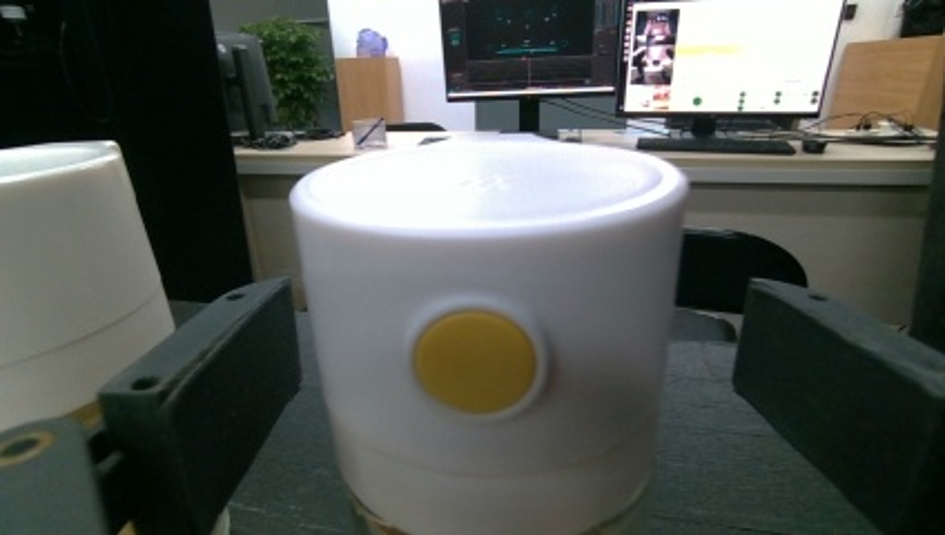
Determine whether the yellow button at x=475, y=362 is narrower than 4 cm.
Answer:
yes
